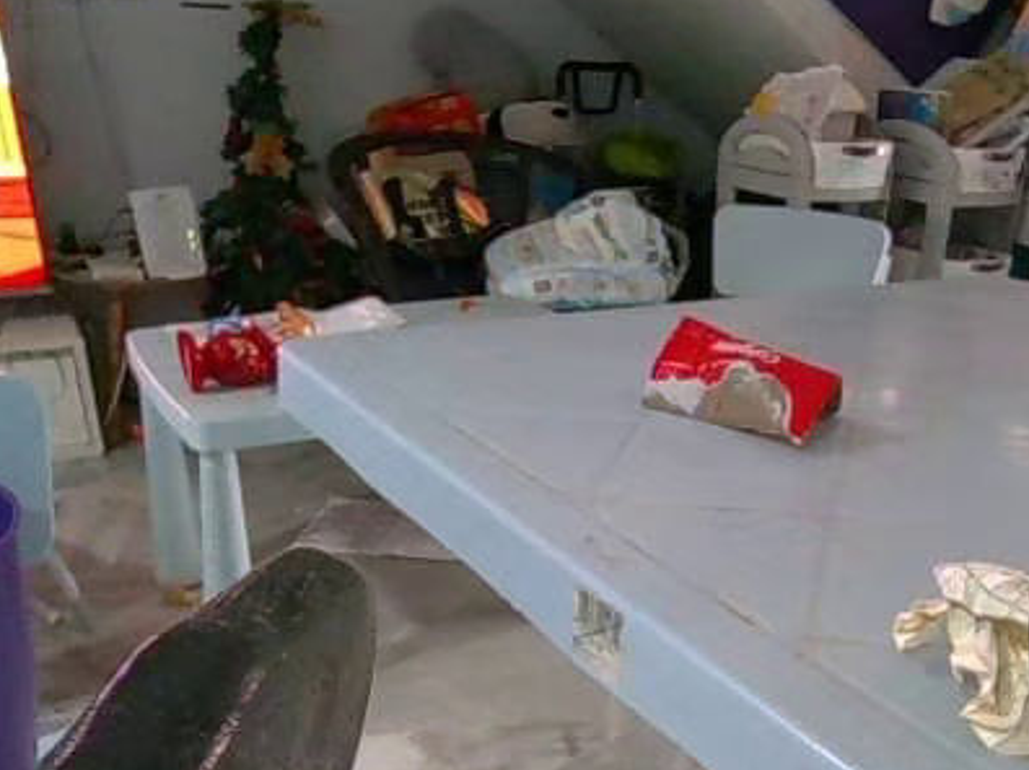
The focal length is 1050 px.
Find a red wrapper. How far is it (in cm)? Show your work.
Location: (708, 374)
Edges: (733, 426), (760, 345)
Span in pixels = sqrt((760 - 733)**2 + (426 - 345)**2) = 85 px
True span ~ 4.7 cm
Depth = focal length * true span / span in pixels = 1050 * 4.7 / 85 = 58.1 cm
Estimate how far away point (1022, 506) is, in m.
0.488
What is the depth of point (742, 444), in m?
0.546
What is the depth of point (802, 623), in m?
0.375
